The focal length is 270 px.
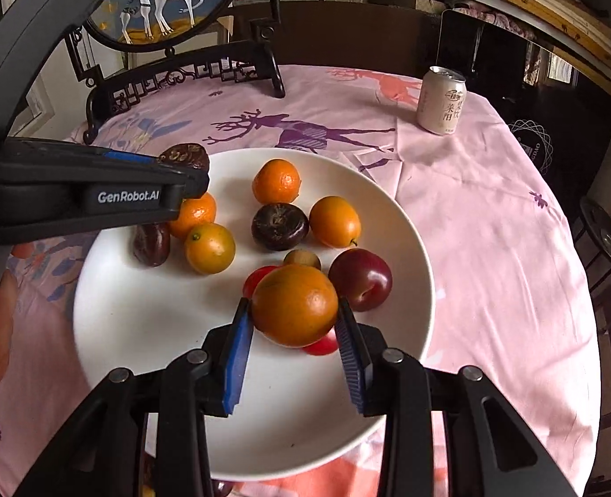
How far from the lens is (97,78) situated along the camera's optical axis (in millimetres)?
322

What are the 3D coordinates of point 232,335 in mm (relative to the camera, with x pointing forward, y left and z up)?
(87, 25, -30)

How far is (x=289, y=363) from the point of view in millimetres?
156

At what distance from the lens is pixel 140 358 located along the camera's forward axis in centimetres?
15.2

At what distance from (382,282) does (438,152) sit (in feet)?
0.727

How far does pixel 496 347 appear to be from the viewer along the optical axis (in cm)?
15.4

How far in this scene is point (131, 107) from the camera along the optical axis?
1.351 ft

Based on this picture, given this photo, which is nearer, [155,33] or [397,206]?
[397,206]

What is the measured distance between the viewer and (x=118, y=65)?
962 mm

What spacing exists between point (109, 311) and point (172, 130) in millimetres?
278

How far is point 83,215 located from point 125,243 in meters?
0.165

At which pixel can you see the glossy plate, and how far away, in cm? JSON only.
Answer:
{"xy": [132, 324], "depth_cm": 16.6}

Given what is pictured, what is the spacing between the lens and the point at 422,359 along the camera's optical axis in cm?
12.8

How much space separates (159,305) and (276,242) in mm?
100

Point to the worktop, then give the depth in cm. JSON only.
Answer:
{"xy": [498, 222], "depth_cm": 22.3}

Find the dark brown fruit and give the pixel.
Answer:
[185,156]

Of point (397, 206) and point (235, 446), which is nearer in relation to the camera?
point (235, 446)

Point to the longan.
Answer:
[302, 258]

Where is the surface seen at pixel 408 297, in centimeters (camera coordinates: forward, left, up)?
(16.1, -6.5, -3.1)

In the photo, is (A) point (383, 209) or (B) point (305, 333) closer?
(B) point (305, 333)

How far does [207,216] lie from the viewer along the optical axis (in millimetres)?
198
